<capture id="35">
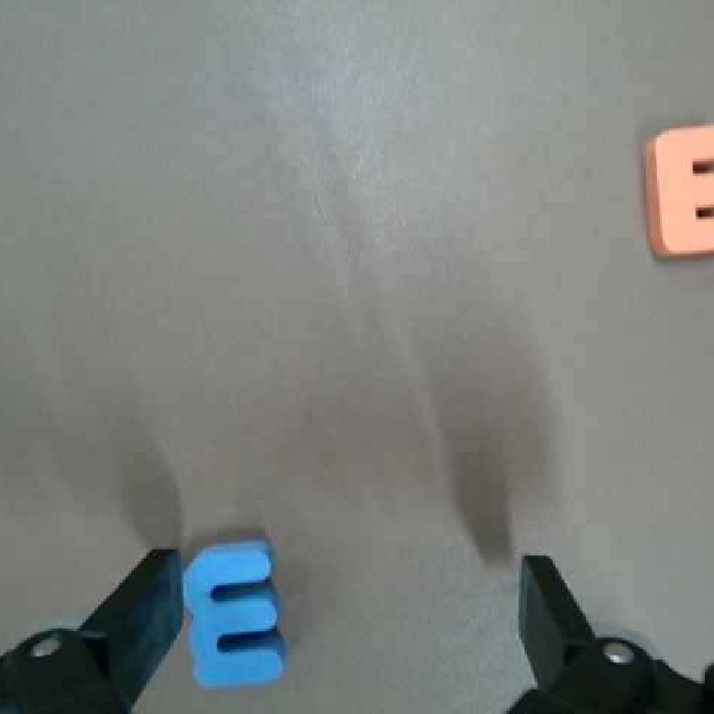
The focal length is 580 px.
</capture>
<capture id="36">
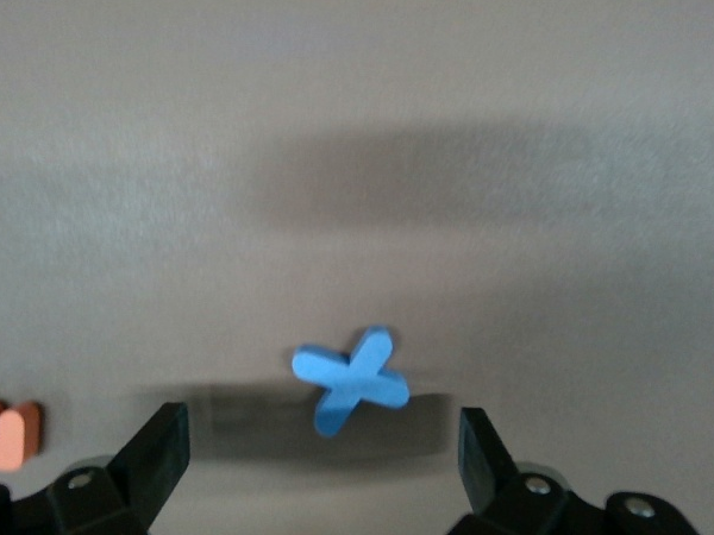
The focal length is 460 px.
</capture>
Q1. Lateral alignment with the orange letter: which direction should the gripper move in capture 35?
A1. Right.

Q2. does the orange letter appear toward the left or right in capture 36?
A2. Left.

